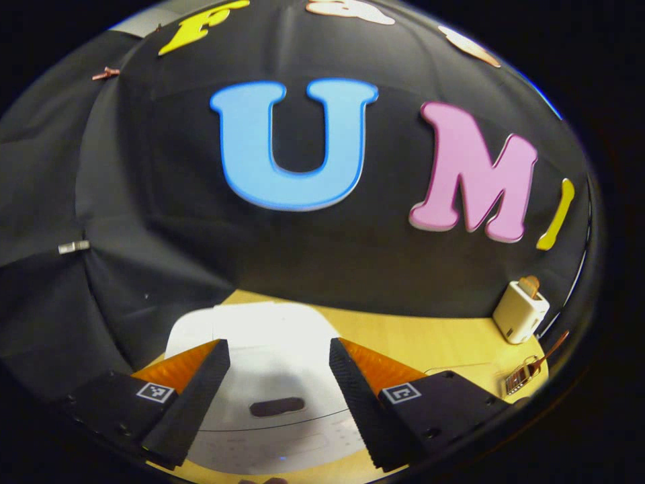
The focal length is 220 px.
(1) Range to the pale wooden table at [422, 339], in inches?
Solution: 19.6 inches.
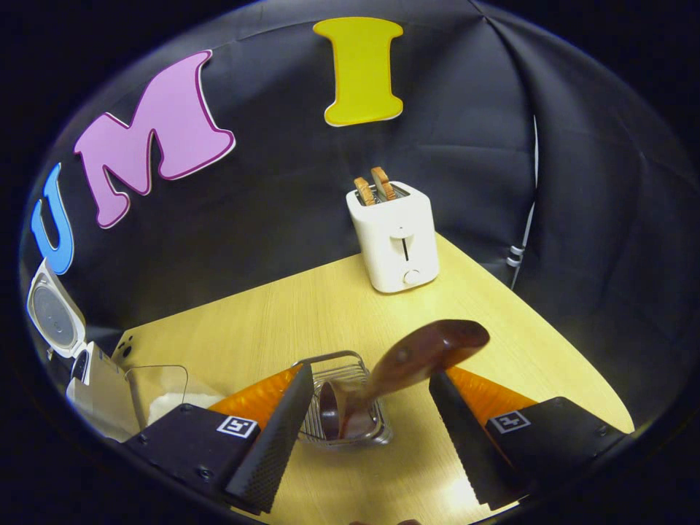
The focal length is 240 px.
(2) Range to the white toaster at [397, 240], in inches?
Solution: 12.7 inches.
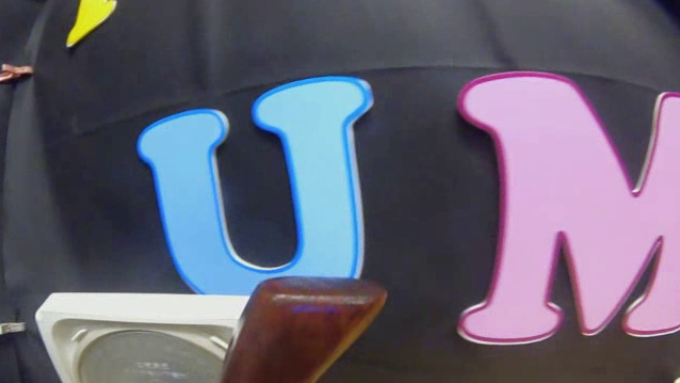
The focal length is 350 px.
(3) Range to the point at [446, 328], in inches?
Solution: 13.6 inches.
